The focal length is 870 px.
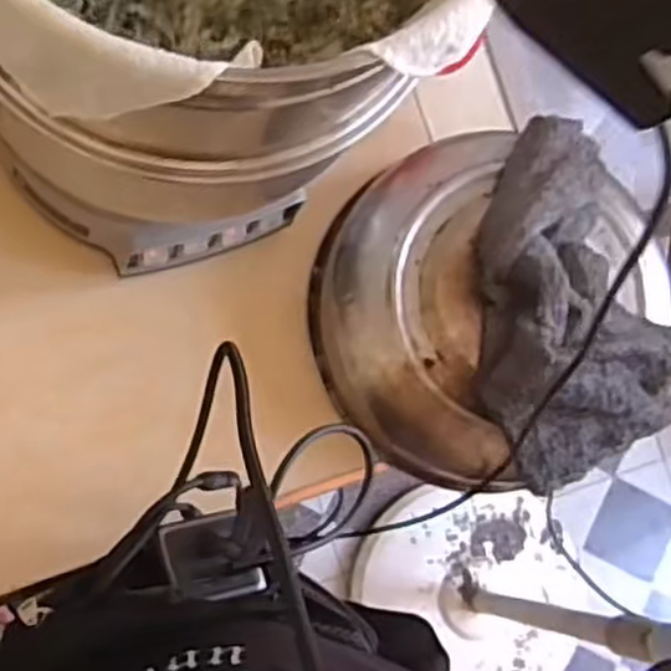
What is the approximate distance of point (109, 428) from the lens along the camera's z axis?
2.136ft

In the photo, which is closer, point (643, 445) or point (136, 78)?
point (136, 78)

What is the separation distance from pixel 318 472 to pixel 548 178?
0.29 meters

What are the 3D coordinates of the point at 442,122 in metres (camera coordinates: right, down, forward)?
(0.078, -0.163, 0.759)

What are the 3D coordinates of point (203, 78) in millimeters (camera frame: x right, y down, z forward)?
(-56, -102, 368)

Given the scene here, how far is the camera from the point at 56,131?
442mm

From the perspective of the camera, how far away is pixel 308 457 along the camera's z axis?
76.6cm

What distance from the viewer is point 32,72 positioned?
1.258 ft

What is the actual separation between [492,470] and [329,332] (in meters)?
0.15

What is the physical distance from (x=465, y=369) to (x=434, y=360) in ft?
0.08

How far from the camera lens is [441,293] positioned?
0.65 meters

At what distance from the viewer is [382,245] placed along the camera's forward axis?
0.66 meters

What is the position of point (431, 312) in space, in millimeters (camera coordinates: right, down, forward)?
(63, -12, 647)

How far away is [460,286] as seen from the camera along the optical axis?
0.65 meters

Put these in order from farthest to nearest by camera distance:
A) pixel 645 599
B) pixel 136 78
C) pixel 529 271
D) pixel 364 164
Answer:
pixel 645 599
pixel 364 164
pixel 529 271
pixel 136 78

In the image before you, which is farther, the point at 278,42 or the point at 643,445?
the point at 643,445

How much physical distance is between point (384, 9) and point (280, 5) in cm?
6.3

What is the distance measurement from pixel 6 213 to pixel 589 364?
433 millimetres

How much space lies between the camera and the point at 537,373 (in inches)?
23.84

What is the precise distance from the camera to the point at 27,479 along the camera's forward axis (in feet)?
2.04

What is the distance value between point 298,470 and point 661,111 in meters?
0.50

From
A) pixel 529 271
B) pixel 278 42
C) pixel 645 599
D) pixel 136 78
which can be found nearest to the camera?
pixel 136 78

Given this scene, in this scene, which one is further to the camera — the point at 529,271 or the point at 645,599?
the point at 645,599
